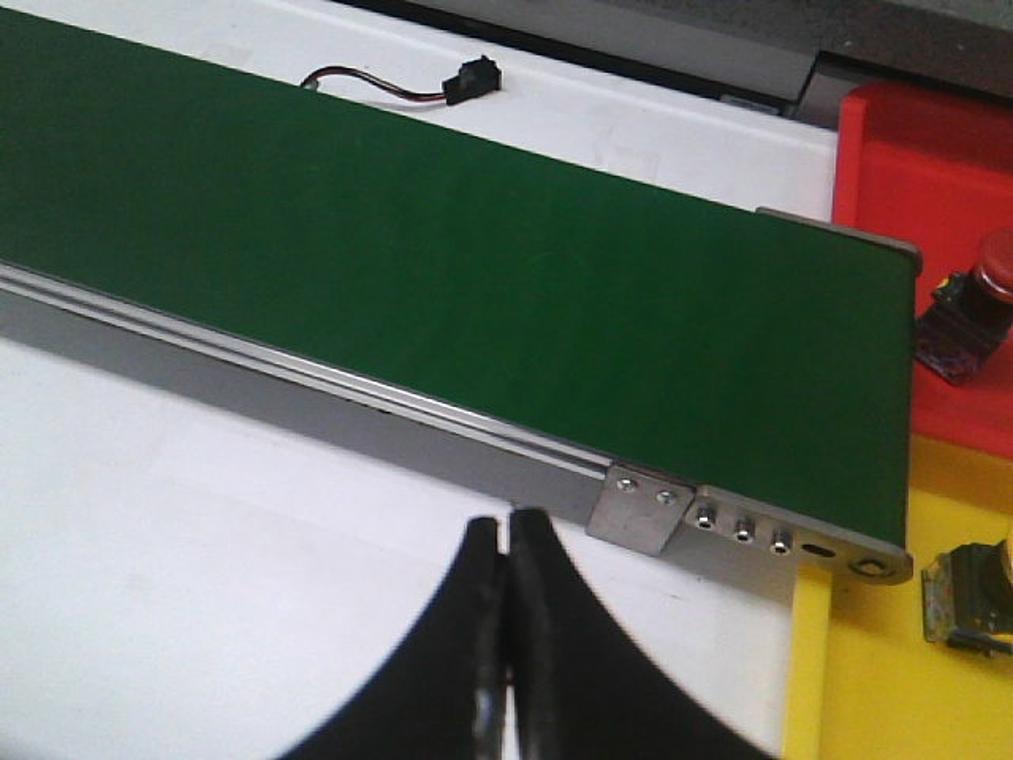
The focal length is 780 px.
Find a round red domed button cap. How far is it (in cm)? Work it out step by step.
Position in the image: (997, 244)
Opposite edges: (994, 231), (994, 296)
Size in pixels = 296 - 231 = 65 px
Actual size: about 3.0 cm
Distance from the camera = focal length * actual size / size in pixels = 780 * 3.0 / 65 = 36.0 cm
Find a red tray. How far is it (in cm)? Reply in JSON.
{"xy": [923, 157], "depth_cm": 49.8}
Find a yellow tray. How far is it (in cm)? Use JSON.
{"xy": [874, 692], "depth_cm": 31.9}
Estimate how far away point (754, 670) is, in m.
0.323
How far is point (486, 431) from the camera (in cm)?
30.6
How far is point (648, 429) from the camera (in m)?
0.303
